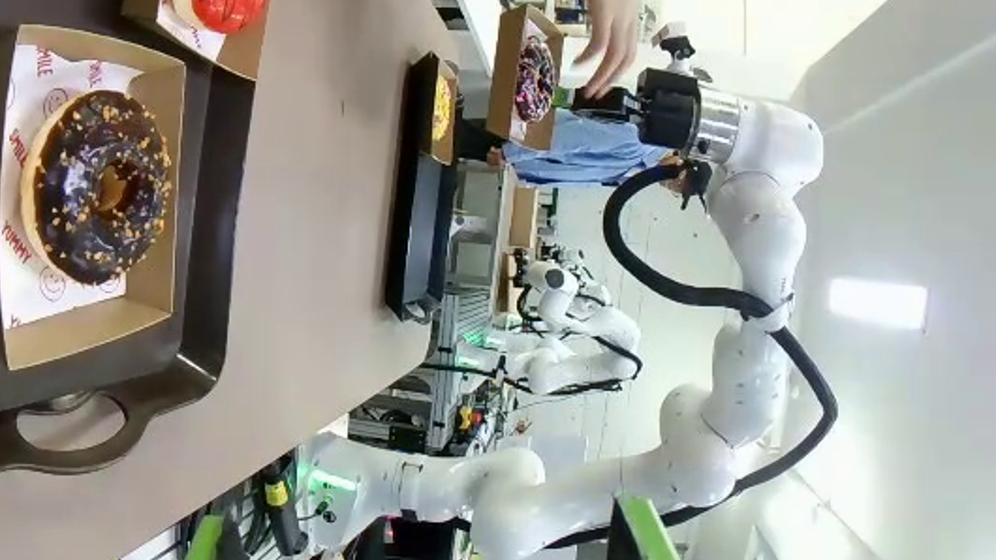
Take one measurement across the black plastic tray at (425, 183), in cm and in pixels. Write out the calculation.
True span ~ 38.5 cm
Opposite edges: (410, 319), (439, 59)
Apparent span = sqrt((439 - 410)**2 + (319 - 59)**2) = 262 px
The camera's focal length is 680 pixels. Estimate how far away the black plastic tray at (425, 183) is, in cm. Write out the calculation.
Depth = focal length * true span / apparent span = 680 * 38.5 / 262 = 99.9 cm
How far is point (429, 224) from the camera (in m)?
1.074
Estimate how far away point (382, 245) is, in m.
0.923
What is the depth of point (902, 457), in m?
2.436
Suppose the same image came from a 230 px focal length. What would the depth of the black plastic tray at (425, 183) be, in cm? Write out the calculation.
Depth = focal length * true span / apparent span = 230 * 38.5 / 262 = 33.8 cm
